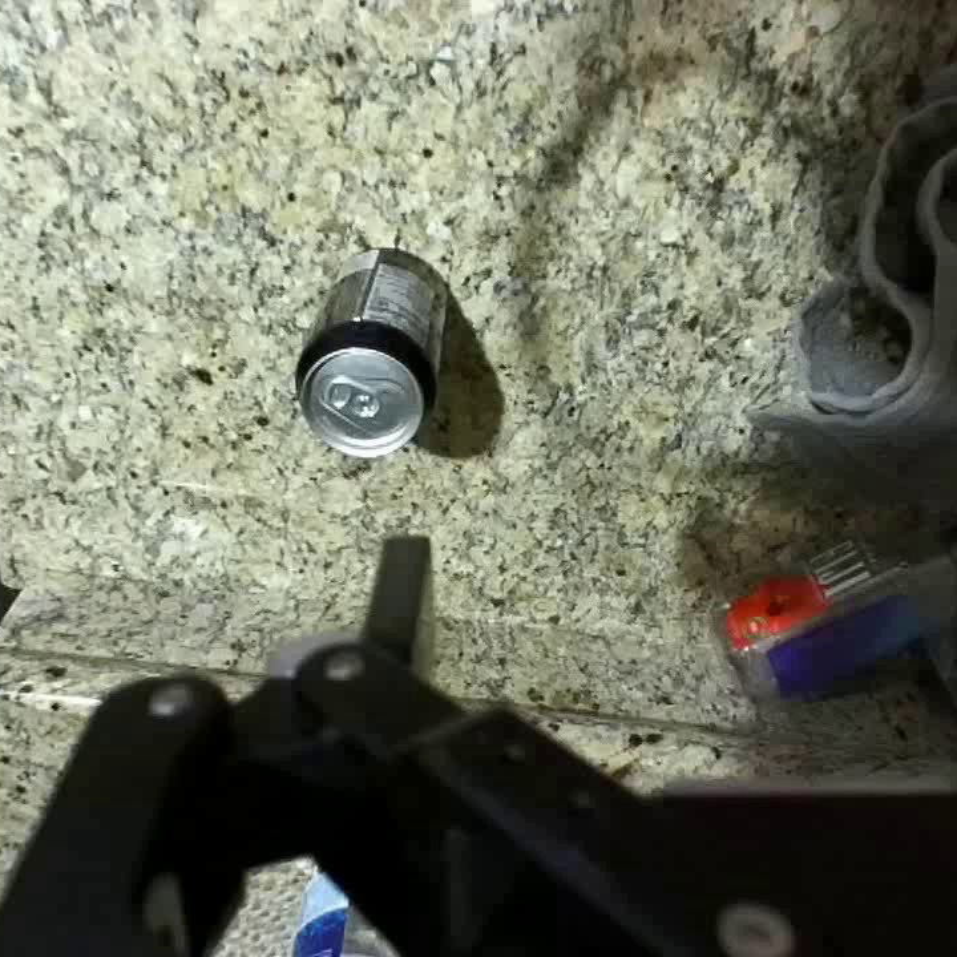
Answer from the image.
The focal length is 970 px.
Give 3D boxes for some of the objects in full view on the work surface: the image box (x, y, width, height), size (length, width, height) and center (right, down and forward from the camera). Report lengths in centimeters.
silver black soda can: [295, 249, 153, 208]; [6.5, 5.8, 12.1]; [-5.0, -7.2, 48.3] cm

